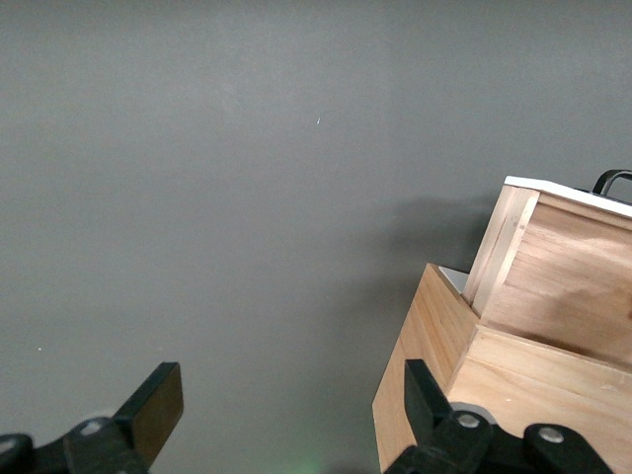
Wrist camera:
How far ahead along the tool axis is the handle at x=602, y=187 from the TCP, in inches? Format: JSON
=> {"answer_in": 8.3}
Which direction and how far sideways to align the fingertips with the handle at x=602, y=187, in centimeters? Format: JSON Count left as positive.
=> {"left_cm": -28.3}
